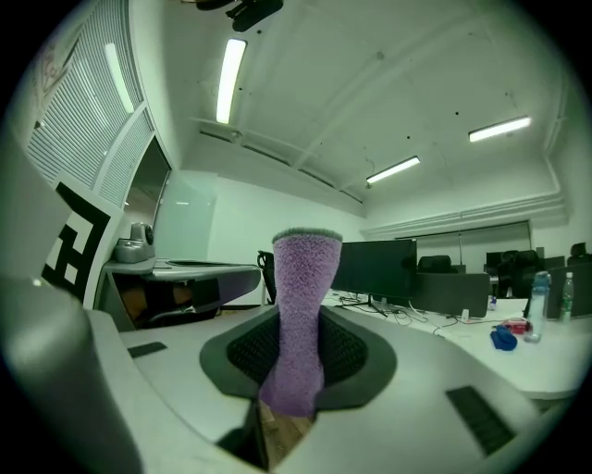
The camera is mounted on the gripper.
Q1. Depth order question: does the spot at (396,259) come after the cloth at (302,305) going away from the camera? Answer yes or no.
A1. yes

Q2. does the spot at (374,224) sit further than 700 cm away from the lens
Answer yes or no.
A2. no

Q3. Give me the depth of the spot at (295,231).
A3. 10.1 cm

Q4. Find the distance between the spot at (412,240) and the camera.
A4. 69.9 cm

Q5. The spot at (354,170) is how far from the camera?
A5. 337.7 cm

